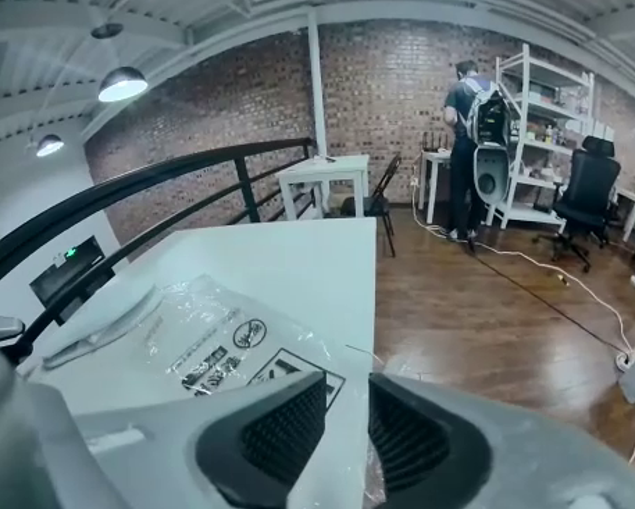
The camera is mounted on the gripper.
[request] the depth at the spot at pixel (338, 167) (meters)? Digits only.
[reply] 1.287
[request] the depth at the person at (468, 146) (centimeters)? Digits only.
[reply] 132.7
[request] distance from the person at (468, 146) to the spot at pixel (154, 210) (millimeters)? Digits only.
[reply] 4923
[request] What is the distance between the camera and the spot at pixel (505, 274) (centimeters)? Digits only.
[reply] 124.4
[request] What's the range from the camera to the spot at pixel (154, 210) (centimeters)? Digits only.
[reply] 362.5
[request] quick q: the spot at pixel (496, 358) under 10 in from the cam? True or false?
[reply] false
